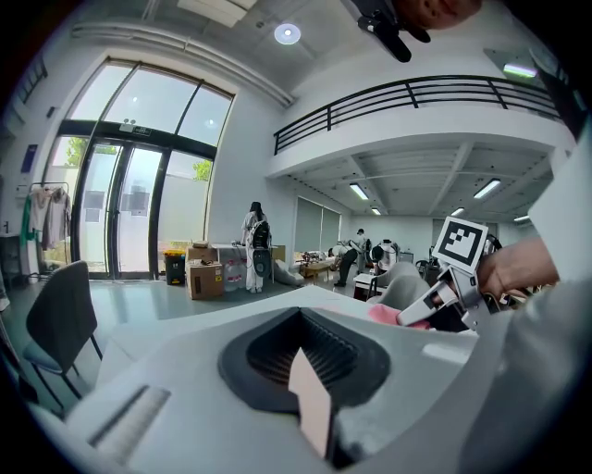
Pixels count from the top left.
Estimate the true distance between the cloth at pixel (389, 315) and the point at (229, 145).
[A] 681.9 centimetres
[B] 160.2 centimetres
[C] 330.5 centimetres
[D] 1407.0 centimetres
[C]
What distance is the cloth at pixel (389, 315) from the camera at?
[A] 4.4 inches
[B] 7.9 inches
[B]
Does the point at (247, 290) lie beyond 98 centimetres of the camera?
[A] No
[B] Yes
[B]
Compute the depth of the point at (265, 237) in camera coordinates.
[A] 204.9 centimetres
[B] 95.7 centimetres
[A]
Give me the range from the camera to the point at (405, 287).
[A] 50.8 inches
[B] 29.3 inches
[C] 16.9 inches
[B]
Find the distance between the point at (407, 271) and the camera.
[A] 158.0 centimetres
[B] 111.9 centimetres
[B]
